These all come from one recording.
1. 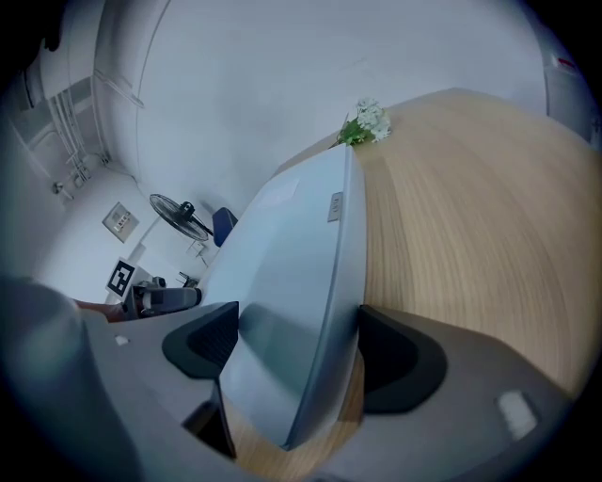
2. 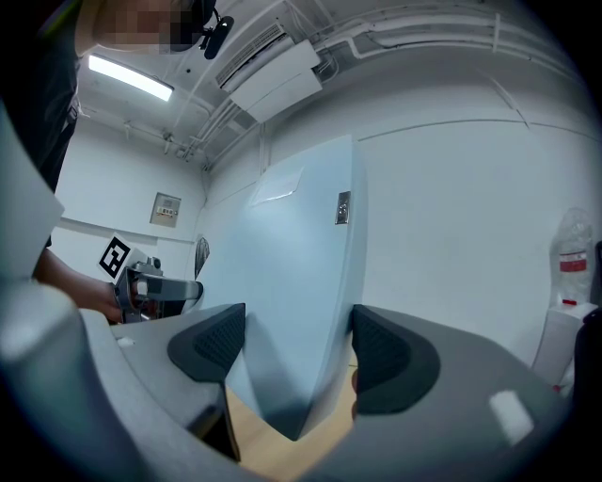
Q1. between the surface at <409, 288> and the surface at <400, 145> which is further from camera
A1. surface at <400, 145>

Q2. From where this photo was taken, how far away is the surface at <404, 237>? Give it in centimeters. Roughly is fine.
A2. 68

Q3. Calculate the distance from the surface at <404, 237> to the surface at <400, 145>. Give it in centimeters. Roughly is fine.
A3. 63

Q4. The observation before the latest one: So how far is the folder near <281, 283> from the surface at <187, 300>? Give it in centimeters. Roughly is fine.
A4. 14

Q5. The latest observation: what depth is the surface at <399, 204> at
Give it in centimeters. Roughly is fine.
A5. 72

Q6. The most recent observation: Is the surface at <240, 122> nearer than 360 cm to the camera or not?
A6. yes

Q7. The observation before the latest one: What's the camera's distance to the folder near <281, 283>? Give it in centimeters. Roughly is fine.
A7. 9

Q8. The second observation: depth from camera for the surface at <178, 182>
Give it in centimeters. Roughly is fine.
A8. 196

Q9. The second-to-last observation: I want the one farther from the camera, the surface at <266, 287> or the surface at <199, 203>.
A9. surface at <199, 203>

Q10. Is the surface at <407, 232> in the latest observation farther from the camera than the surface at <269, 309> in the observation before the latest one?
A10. yes

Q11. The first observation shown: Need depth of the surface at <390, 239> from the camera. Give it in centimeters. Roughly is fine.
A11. 14

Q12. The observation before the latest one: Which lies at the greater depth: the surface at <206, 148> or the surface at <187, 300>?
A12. surface at <206, 148>

